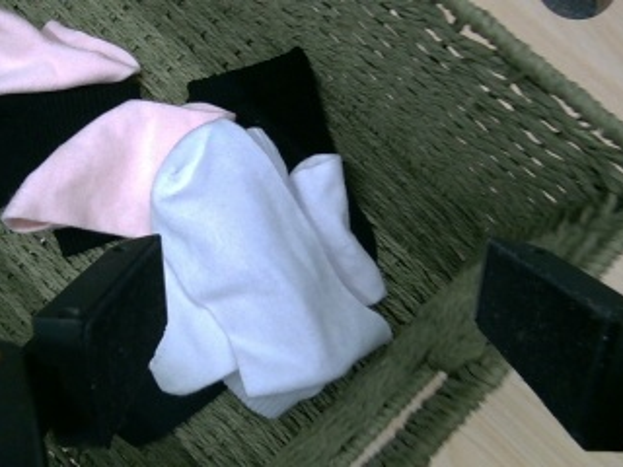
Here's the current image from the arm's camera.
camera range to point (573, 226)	0.161 m
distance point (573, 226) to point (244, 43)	0.206 m
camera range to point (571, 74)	0.268 m
